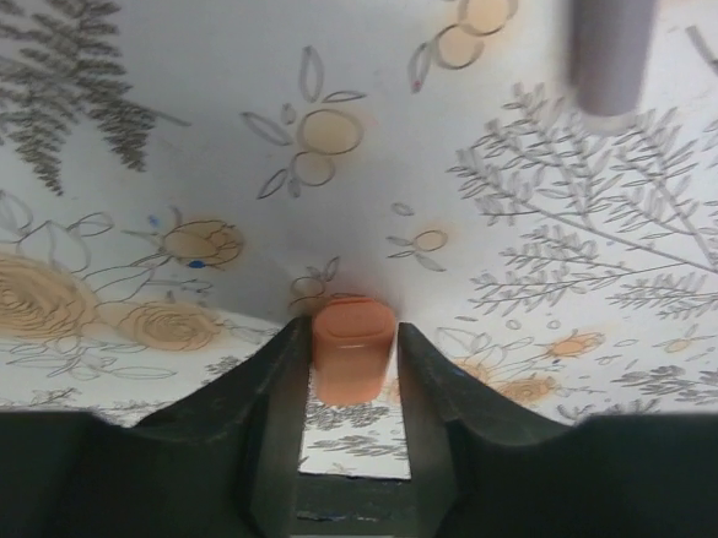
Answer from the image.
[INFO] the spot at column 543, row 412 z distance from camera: 23.0 centimeters
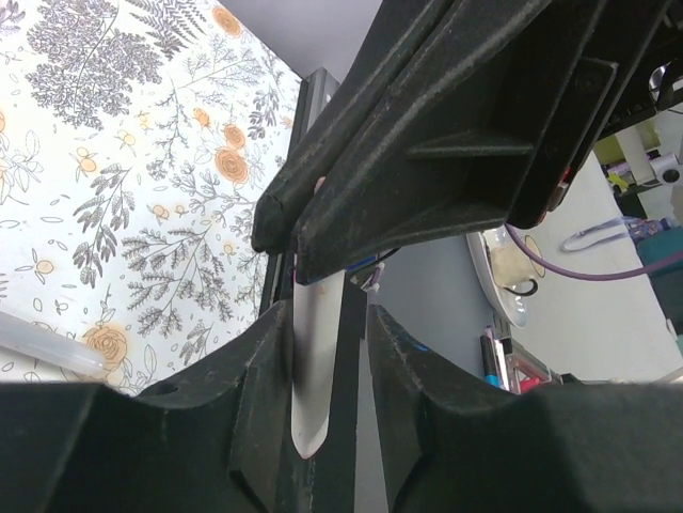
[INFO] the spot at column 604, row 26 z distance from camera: 11.6 centimeters
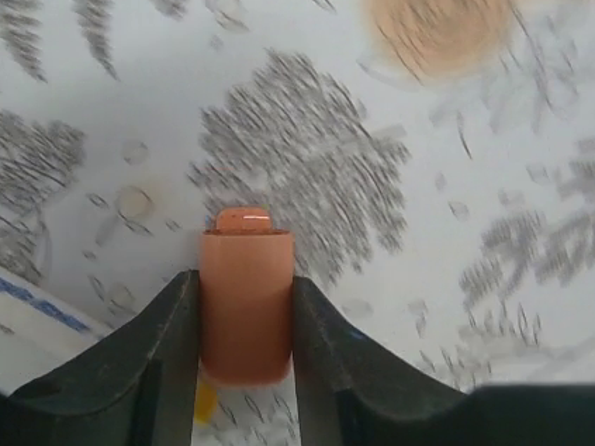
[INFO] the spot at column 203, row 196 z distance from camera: 14.7 centimeters
